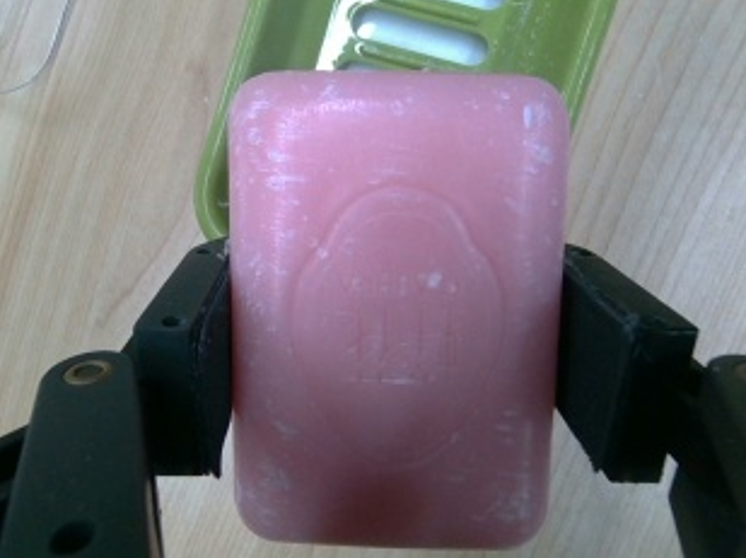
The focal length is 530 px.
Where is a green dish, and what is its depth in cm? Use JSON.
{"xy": [505, 25], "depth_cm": 14.8}
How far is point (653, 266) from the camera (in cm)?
16.5
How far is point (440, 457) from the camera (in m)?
0.075
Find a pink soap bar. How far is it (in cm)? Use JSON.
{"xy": [399, 167], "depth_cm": 6.8}
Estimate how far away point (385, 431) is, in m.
0.074
